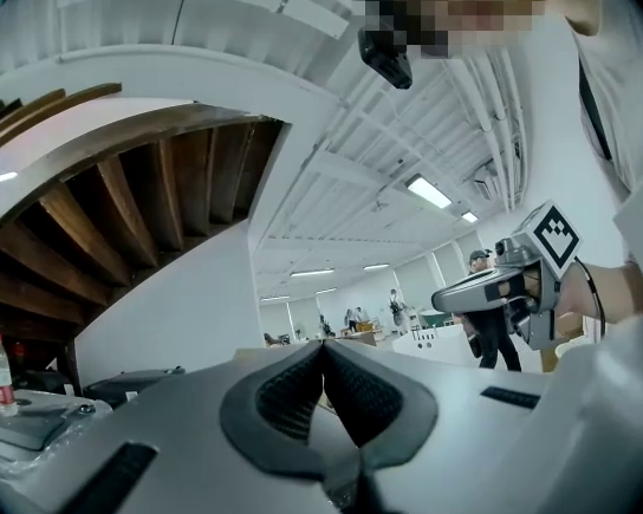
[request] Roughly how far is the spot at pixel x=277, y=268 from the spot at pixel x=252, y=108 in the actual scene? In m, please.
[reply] 3.642 meters
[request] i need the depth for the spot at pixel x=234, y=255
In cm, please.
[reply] 176.1 centimeters
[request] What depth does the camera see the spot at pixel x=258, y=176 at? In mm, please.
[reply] 1454 millimeters
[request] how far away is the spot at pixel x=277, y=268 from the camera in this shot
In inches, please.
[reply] 163.2 inches
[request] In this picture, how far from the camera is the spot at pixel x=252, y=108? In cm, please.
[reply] 73.5 centimeters
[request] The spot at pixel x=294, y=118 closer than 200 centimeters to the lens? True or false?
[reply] true
